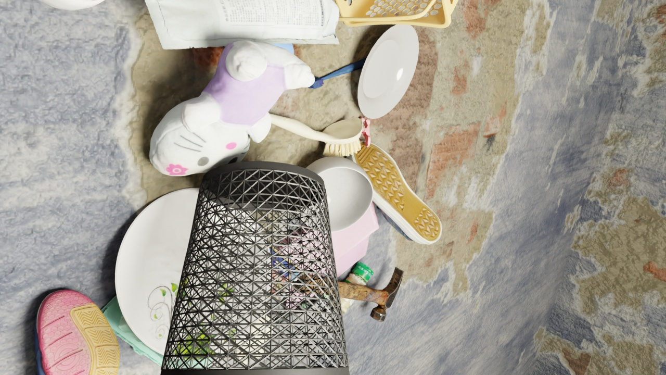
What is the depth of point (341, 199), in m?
0.77
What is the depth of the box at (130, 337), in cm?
67.6
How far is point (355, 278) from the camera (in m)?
0.97
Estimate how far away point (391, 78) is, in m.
0.84
